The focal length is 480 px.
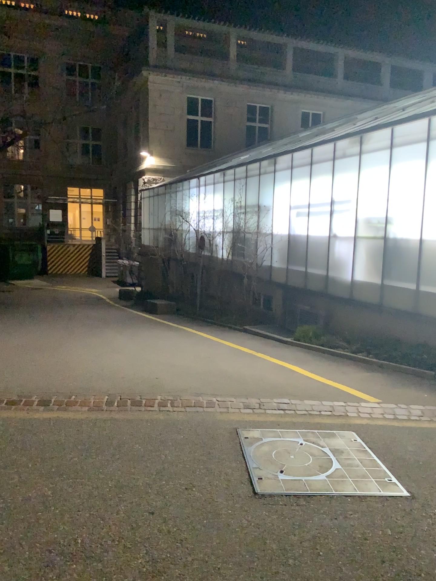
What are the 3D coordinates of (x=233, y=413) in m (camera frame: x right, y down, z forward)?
(0.16, 1.25, 4.67)

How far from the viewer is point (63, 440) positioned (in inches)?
154

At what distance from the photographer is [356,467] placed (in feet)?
12.0

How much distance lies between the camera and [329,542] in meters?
2.76

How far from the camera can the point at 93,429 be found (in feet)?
13.7

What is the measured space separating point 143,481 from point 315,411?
6.71ft

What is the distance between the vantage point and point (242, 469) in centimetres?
356

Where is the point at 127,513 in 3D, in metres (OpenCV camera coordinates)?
(-0.55, 1.40, 2.94)

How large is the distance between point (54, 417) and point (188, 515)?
193 cm

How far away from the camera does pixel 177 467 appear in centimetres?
355

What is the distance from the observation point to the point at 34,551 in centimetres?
255

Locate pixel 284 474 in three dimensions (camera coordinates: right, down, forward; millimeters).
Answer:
(484, 1381, 3496)

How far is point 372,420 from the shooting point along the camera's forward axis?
181 inches

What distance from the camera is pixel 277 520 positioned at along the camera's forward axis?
294cm
